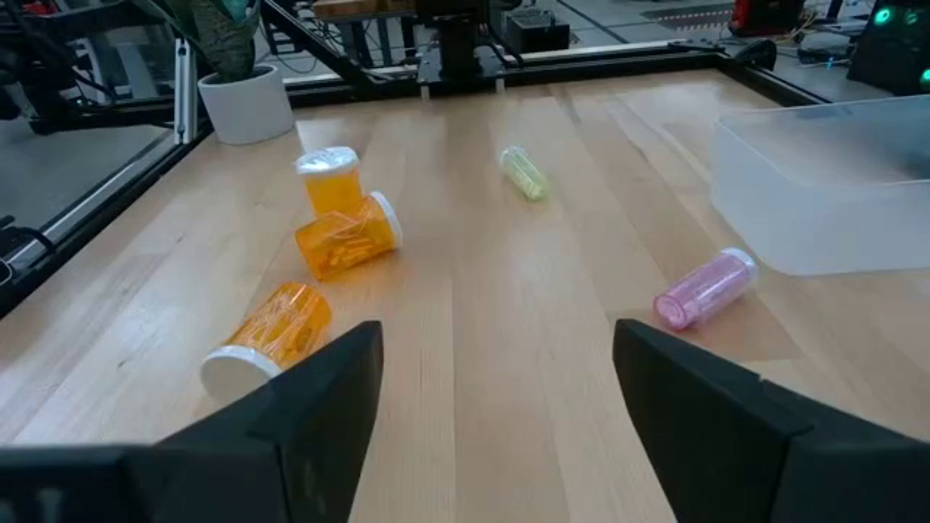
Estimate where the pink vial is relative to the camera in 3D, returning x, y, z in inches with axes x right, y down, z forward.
(5.8, 0.5, 10.8)
